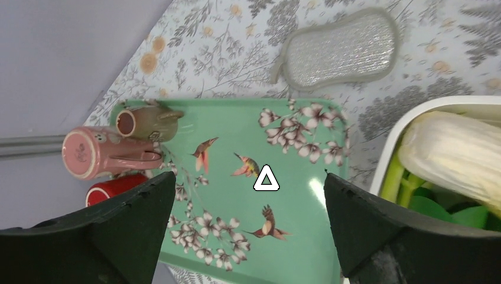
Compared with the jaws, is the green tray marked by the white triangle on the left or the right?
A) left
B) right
B) right

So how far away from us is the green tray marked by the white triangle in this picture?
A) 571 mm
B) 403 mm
B) 403 mm

